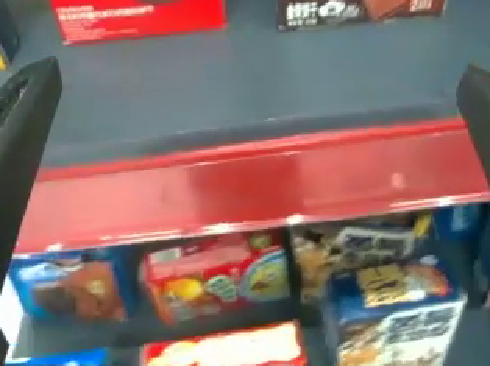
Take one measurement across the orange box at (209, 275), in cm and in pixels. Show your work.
Actual size ≈ 15.8 cm
Opposite edges: (147, 288), (287, 261)
Size in the image = √((287 − 147)² + (288 − 261)²) = 143 px
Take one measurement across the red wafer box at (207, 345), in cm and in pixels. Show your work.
Actual size ≈ 15.9 cm
Opposite edges: (144, 345), (301, 345)
Size in the image = 301 − 144 = 157 px
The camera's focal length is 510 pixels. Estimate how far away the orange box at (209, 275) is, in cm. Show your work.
Distance = focal length × actual size / size in the image = 510 × 15.8 / 143 = 56.3 cm
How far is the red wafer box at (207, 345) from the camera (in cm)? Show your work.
Distance = focal length × actual size / size in the image = 510 × 15.9 / 157 = 51.6 cm
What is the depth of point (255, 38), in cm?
28.8
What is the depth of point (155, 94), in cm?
26.2
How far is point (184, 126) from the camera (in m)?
0.242
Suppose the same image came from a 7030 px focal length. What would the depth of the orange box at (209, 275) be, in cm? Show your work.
Distance = focal length × actual size / size in the image = 7030 × 15.8 / 143 = 776.7 cm
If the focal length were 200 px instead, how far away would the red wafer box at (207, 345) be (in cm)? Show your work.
Distance = focal length × actual size / size in the image = 200 × 15.9 / 157 = 20.3 cm
